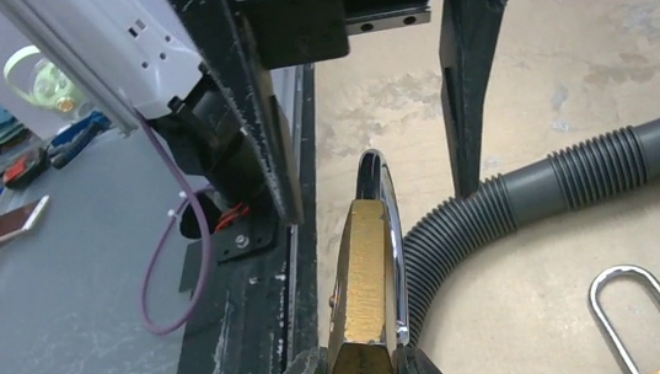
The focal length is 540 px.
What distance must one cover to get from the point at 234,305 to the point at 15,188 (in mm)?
621

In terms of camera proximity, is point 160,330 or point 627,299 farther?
point 160,330

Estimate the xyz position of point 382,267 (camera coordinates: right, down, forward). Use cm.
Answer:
(1.3, 1.9, 12.7)

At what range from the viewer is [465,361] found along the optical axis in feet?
1.21

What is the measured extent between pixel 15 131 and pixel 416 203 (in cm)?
104.6

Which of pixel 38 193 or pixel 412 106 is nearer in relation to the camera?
pixel 412 106

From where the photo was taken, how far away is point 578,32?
0.55 metres

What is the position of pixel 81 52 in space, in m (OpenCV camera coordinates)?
(-0.207, -0.112, 0.475)

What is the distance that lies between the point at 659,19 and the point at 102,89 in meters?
0.72

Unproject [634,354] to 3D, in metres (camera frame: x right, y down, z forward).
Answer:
(0.194, 0.106, 0.316)

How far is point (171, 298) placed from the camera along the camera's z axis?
1.855 ft

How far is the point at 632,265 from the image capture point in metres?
0.35

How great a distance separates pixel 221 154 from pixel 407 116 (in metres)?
0.20

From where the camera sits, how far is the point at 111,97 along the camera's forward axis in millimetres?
849

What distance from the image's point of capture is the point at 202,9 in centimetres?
18.4

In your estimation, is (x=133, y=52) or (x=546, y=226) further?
(x=133, y=52)

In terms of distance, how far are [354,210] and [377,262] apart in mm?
19

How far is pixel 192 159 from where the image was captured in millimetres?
541

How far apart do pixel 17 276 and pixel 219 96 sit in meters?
0.45

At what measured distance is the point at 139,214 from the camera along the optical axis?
707 millimetres

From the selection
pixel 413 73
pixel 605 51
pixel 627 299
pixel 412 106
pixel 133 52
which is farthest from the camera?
pixel 413 73

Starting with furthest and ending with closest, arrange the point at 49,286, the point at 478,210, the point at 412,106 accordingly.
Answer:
the point at 49,286
the point at 412,106
the point at 478,210

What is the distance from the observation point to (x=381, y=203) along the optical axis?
5.67 inches
